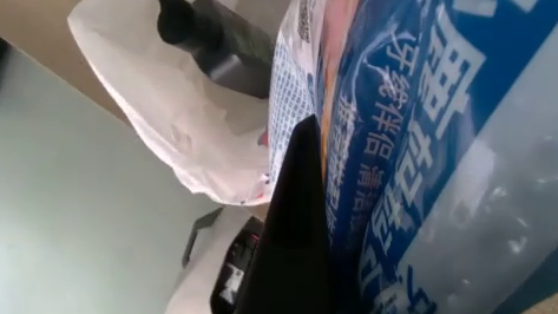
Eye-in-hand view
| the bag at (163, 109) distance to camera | 35 centimeters |
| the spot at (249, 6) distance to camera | 36 centimeters |
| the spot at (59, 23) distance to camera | 50 centimeters |
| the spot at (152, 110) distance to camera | 33 centimeters |
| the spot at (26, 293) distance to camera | 147 centimeters |
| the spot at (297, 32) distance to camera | 12 centimeters |
